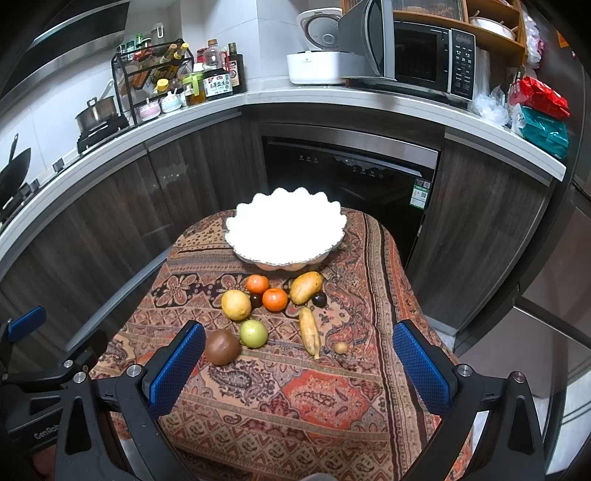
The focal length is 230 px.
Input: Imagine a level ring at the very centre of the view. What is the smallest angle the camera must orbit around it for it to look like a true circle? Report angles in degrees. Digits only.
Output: 50
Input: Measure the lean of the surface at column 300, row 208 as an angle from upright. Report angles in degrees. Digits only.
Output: 49
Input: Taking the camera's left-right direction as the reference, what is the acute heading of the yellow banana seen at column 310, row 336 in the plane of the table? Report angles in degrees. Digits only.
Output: 80
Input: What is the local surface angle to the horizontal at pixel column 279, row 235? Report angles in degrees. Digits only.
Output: 3
